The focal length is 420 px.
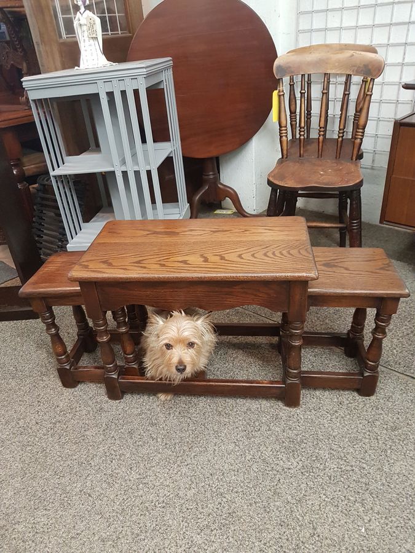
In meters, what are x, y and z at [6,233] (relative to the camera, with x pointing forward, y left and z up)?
(1.82, 0.87, 0.19)

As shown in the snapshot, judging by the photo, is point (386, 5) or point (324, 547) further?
point (386, 5)

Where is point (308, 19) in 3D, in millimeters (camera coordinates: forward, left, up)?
(2318, -555, 1413)

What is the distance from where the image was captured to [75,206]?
2113mm

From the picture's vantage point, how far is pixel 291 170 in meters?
1.88

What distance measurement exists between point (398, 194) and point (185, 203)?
3.36ft

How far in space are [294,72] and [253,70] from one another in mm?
417

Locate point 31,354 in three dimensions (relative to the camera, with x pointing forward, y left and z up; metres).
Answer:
(1.75, 0.73, -0.33)

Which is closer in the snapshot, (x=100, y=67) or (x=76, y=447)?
(x=76, y=447)

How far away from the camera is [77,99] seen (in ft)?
6.22

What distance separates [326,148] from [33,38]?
4.94 feet

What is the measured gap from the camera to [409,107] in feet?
7.04

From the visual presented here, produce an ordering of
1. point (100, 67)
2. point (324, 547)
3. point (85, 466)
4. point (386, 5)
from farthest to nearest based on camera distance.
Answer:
point (386, 5), point (100, 67), point (85, 466), point (324, 547)

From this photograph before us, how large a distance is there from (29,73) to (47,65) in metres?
0.37

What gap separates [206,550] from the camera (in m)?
1.02

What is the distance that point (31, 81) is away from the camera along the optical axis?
63.7 inches

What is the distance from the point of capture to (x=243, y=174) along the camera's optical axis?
2.65 metres

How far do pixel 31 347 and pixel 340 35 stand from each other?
220cm

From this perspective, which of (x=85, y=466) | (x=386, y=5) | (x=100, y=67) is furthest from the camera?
(x=386, y=5)

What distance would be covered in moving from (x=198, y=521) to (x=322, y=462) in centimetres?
39

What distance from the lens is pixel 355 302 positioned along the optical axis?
4.15 feet

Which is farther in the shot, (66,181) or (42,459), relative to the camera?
(66,181)

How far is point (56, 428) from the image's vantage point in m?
1.39
